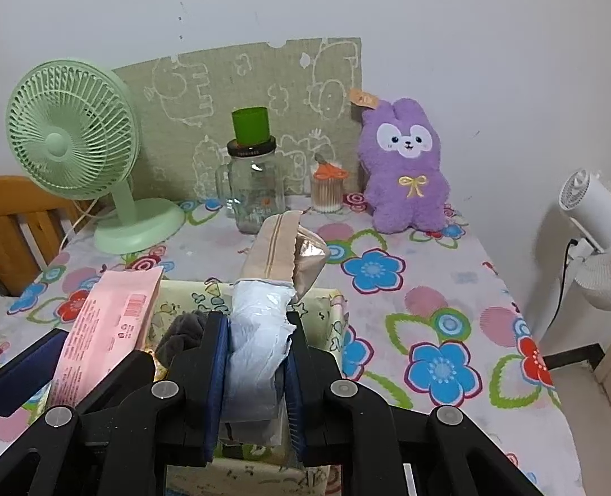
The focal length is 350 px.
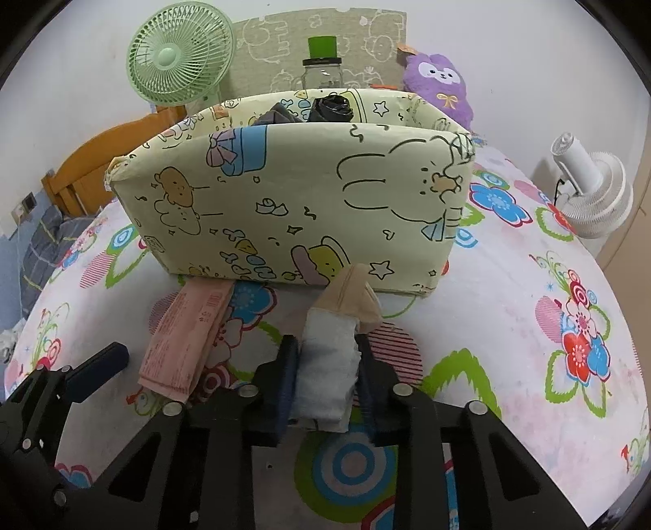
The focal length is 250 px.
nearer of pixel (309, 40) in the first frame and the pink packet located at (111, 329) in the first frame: the pink packet located at (111, 329) in the first frame
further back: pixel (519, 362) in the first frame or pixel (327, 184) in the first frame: pixel (327, 184) in the first frame
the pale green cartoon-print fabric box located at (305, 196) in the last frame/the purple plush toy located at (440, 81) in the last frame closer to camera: the pale green cartoon-print fabric box
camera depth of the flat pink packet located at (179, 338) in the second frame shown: 12.4 centimetres
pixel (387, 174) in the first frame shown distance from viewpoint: 49.8 centimetres
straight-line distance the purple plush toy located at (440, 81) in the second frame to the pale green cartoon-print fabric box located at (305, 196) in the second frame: 47.3 centimetres
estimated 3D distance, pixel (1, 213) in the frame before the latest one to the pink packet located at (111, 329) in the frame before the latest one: 85.5 centimetres
